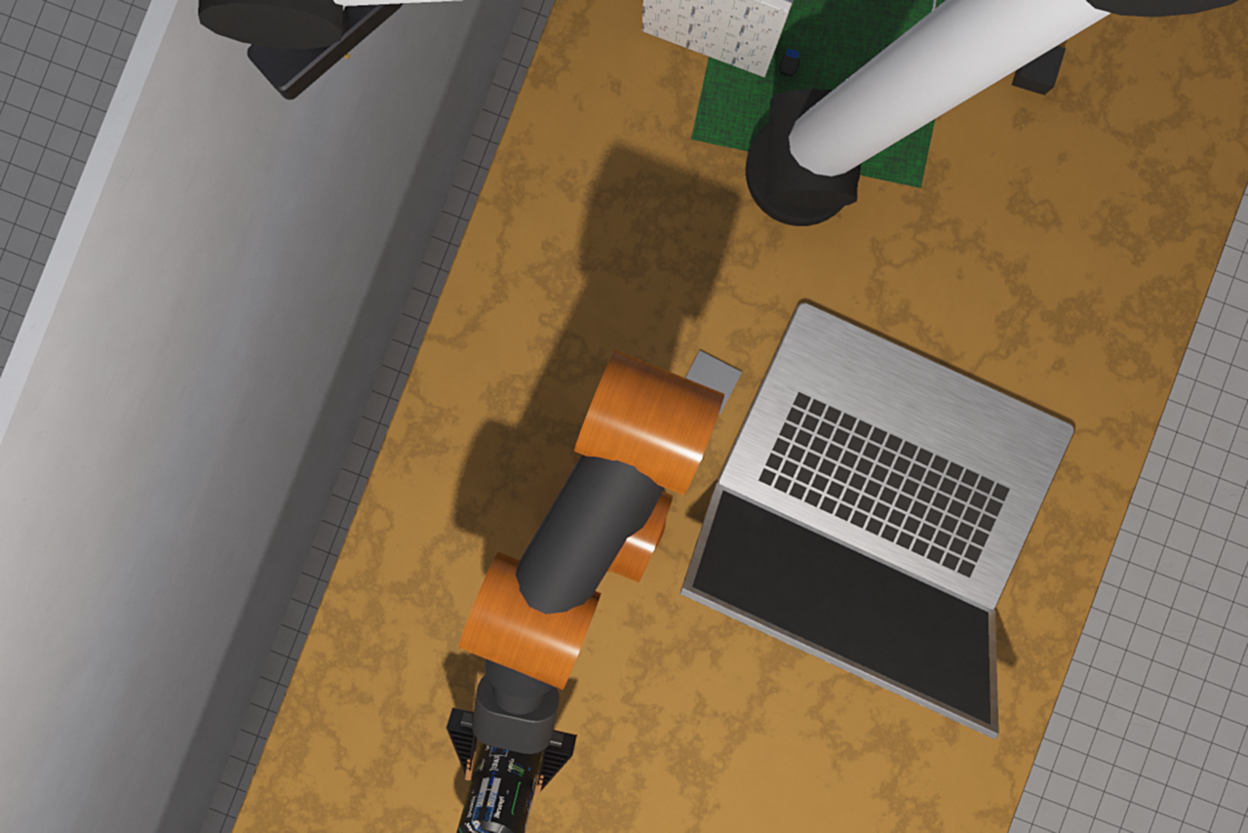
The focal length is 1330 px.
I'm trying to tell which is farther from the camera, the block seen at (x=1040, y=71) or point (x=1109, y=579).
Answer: point (x=1109, y=579)
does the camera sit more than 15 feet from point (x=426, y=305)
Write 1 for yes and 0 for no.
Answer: 0
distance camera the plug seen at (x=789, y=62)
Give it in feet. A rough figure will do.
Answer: 5 feet
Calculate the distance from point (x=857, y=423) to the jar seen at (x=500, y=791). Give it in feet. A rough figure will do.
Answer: 2 feet
